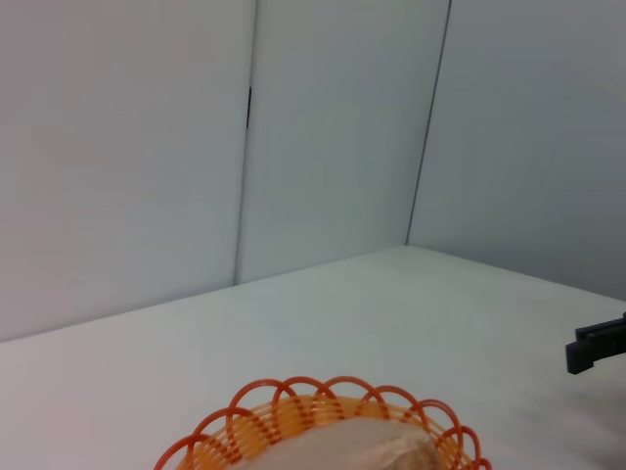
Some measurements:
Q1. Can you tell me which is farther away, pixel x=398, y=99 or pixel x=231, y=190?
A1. pixel x=398, y=99

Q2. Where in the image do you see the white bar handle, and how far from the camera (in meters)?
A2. no white bar handle visible

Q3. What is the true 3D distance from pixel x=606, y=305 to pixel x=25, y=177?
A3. 0.69 m

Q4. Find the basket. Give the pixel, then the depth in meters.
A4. x=323, y=416, 0.36 m

